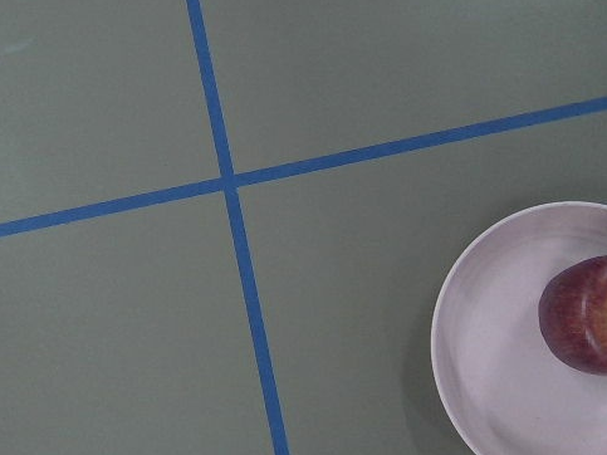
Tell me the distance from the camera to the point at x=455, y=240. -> 0.433 m, roughly.
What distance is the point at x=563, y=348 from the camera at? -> 0.361 m or so.
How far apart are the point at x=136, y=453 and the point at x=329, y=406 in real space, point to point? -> Roughly 0.141 m.
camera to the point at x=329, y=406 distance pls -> 0.412 m from the camera.
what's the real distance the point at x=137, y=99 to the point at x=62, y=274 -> Around 0.145 m, point to point.
